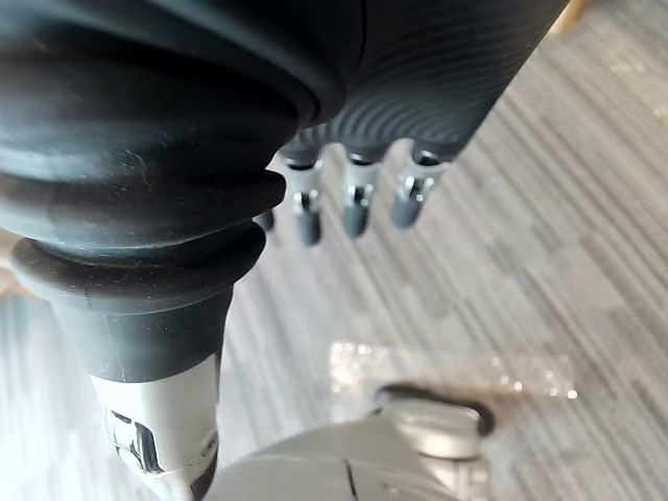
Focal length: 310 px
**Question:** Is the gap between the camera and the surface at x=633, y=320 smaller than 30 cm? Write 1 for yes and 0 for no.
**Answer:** 0

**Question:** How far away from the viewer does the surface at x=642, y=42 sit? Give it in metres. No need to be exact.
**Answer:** The camera is 0.57 m from the surface at x=642, y=42.

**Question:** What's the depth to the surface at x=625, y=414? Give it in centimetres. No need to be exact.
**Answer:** About 47 cm from the camera.

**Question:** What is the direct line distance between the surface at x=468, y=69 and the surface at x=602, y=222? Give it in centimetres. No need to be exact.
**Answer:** Estimated: 63 cm.

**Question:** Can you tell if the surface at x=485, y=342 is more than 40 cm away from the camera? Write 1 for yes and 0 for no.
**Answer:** 1

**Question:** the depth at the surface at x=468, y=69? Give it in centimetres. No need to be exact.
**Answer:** Roughly 8 cm from the viewpoint.

